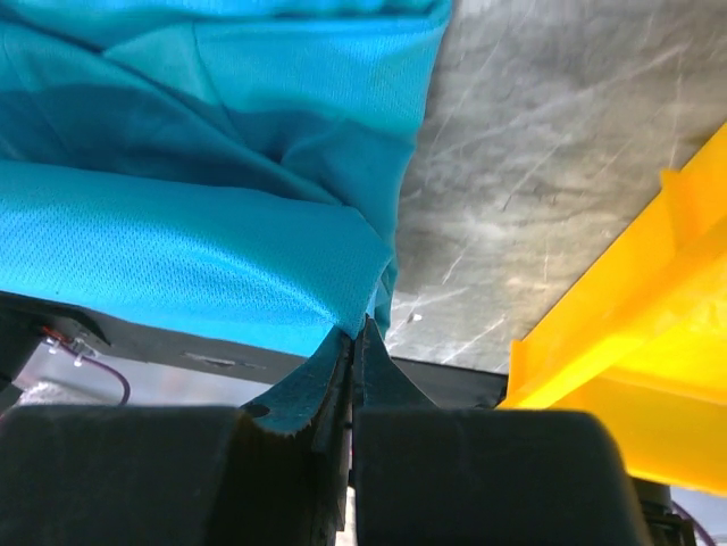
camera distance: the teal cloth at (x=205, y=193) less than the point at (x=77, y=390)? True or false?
true
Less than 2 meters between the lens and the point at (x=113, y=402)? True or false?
true
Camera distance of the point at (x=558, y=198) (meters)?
The depth is 0.189 meters.
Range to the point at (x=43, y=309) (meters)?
Around 0.451 meters.
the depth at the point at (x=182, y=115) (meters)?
The depth is 0.177 meters.
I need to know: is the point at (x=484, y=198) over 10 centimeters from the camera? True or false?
true
